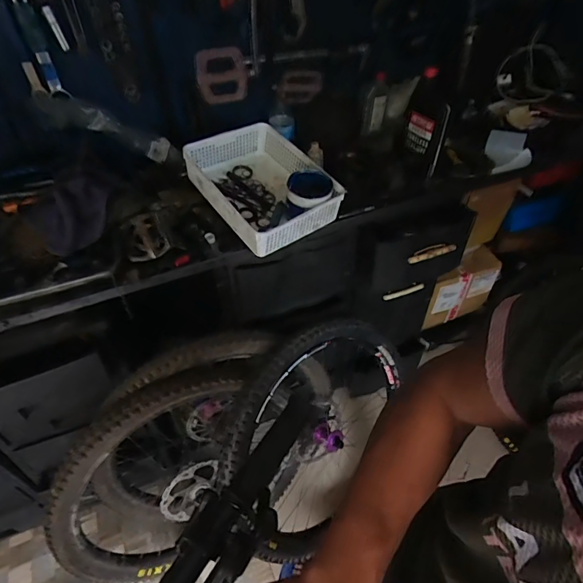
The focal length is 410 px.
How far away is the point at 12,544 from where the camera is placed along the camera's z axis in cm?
130.3

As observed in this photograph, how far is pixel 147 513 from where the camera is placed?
1.167 m

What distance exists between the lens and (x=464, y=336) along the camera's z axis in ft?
5.548

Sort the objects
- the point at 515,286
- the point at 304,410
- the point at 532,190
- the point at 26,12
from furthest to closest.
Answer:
the point at 515,286, the point at 532,190, the point at 26,12, the point at 304,410

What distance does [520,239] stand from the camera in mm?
1460

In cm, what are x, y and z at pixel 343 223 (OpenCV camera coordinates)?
(12.6, -16.5, 99.8)

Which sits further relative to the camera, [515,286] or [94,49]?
[515,286]

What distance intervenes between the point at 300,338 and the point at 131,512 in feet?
2.257

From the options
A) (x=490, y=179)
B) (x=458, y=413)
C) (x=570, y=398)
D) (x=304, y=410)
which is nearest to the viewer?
(x=570, y=398)

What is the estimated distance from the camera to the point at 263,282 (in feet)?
3.392

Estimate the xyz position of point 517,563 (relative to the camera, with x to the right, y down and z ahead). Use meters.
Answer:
(0.138, 0.167, 0.252)

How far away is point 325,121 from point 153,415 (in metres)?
0.816

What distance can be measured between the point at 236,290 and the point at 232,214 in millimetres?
212

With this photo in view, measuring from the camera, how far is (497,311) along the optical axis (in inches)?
13.39

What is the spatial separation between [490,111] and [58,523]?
158.5 centimetres

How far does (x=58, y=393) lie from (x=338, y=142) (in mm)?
927

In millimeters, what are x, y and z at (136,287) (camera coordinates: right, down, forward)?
(-327, -9, 871)

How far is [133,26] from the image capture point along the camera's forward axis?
92.3 cm

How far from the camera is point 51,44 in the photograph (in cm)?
86.6

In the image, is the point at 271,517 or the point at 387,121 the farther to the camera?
the point at 387,121

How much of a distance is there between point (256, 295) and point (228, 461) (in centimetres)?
40.0

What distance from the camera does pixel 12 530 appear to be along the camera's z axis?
1.293 m

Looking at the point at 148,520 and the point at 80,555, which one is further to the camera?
the point at 148,520
